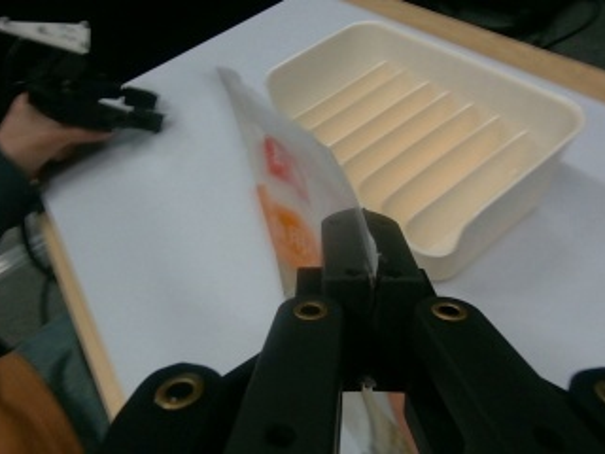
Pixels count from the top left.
How far does the camera sit from the spot at pixel column 157, row 140 (cm)? Tell me briefly.
Answer: I'd estimate 50.2 cm.
Next, the distance between the spot at pixel column 587, row 27 and the spot at pixel column 466, row 214. Report lengths in cm. Tell me briefly.
Answer: About 167.7 cm apart.
What depth would a depth sensor at the camera report for the spot at pixel column 590, row 188 (cm)? Tell me briefly.
Answer: Roughly 33.3 cm.
Which has the larger distance to the camera, the spot at pixel column 568, row 87 or the spot at pixel column 466, row 214? Tell me briefly.
Answer: The spot at pixel column 568, row 87 is further away.
